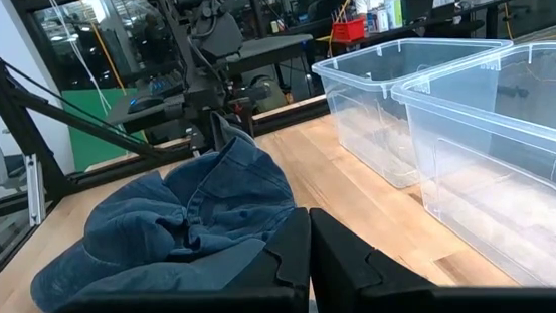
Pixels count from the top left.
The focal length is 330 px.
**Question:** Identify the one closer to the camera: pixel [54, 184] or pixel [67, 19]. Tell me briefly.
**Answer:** Pixel [54, 184].

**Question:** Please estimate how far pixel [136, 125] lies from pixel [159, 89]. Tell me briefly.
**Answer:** About 178mm apart.

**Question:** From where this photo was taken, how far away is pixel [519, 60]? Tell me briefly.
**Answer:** About 357mm.

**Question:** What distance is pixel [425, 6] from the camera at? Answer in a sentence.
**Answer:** The camera is 2139mm from pixel [425, 6].

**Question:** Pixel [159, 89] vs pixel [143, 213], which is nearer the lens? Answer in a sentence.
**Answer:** Pretty sure it's pixel [143, 213].

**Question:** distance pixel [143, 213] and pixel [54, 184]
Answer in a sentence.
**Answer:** It's about 438mm.

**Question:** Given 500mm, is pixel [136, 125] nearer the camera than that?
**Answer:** no

